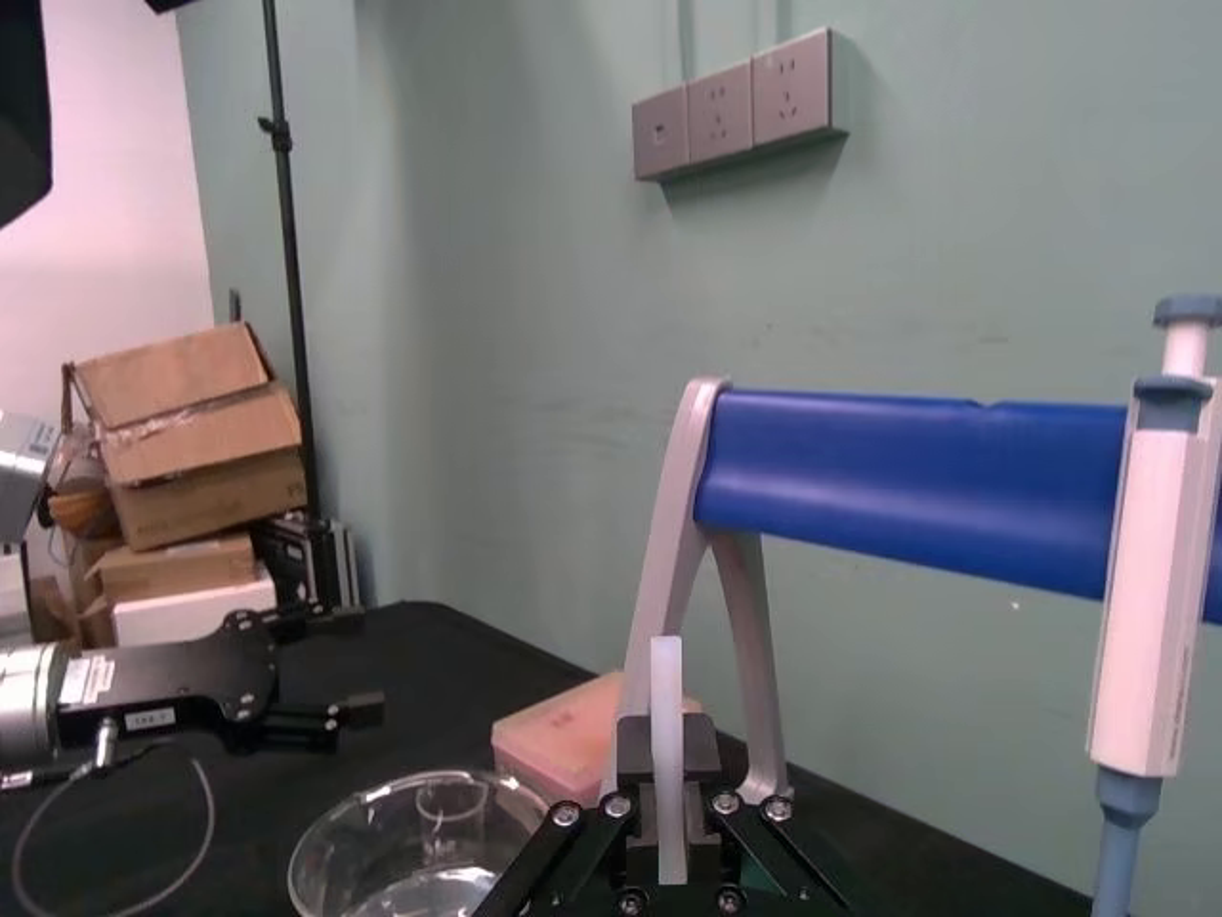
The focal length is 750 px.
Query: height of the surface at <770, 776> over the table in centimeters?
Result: Its height is 2.5 centimetres.
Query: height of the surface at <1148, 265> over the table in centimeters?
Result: Its height is 33.7 centimetres.
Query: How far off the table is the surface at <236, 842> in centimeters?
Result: Its height is 0.0 centimetres.
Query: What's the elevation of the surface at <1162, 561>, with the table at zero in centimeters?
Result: Its height is 23.0 centimetres.
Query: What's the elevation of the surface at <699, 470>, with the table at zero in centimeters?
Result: Its height is 23.0 centimetres.
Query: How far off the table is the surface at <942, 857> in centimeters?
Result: It's 0.0 centimetres up.
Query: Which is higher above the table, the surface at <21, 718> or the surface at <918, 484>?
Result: It's the surface at <918, 484>.
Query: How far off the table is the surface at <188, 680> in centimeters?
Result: Its height is 13.1 centimetres.
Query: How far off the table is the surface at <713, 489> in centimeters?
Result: It's 22.1 centimetres up.
